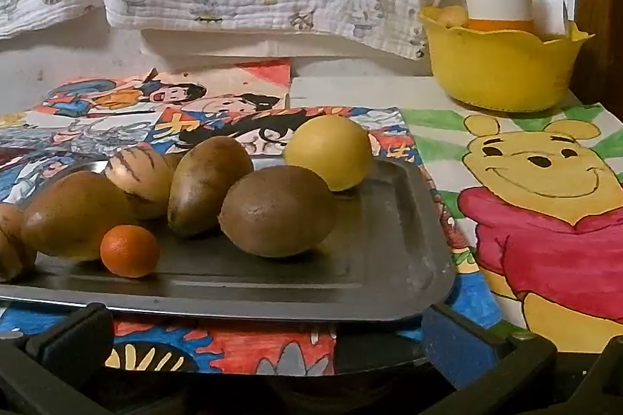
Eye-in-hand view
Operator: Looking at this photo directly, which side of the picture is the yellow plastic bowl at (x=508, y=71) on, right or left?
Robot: right
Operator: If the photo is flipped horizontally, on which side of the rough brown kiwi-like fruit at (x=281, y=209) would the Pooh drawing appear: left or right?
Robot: left
